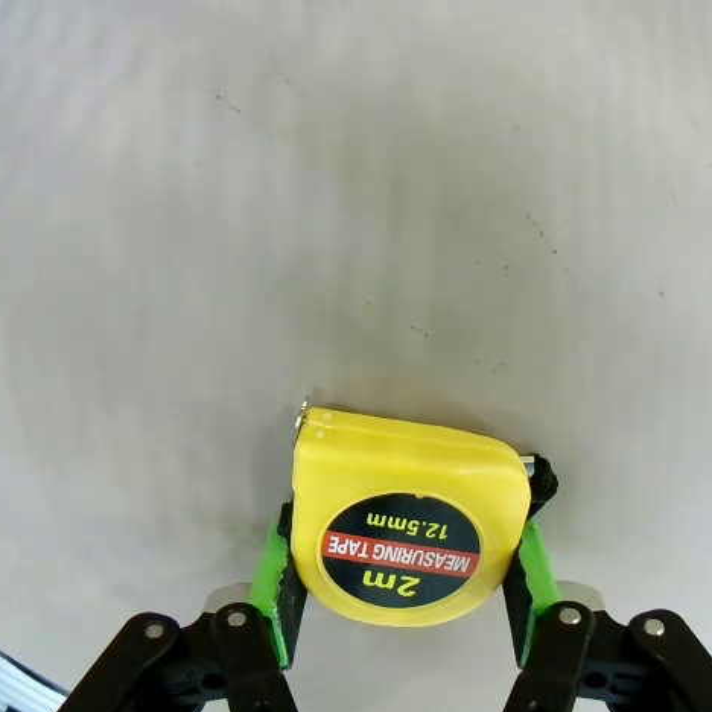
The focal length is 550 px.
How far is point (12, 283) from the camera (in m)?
0.125
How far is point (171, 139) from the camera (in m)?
0.113
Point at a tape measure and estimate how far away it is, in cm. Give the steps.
Position in the image: (410, 510)
Endpoints: (295, 507), (517, 542)
Apparent size = sqrt((517 - 295)^2 + (542 - 507)^2) = 225 px
True size ≈ 5.1 cm
Depth = focal length * true size / apparent size = 550 * 5.1 / 225 = 12.5 cm
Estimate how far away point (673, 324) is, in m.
0.133
